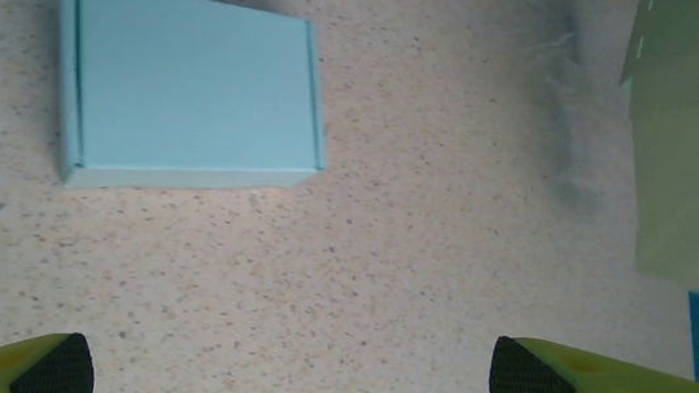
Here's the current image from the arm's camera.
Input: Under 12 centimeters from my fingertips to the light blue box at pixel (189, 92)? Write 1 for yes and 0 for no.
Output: 0
